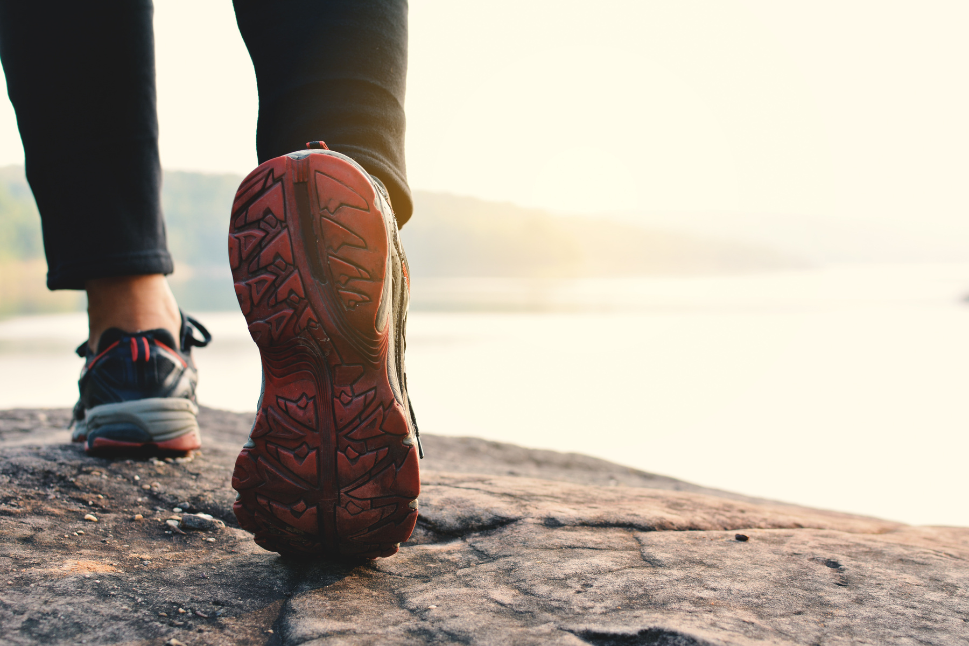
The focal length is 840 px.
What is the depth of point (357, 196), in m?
0.398
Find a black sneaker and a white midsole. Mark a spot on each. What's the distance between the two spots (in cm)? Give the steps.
Black sneaker: at (140, 392), depth: about 58.2 cm
White midsole: at (145, 416), depth: about 58.3 cm
Offset in the image plane: about 1.7 cm
Depth offset = 58.3 - 58.2 = 0.1 cm
Straight-line distance = sqrt(offset in the image plane^2 + depth offset^2) = sqrt(1.7^2 + 0.1^2) = 1.7 cm
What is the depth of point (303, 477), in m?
0.395
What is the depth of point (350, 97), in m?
0.464
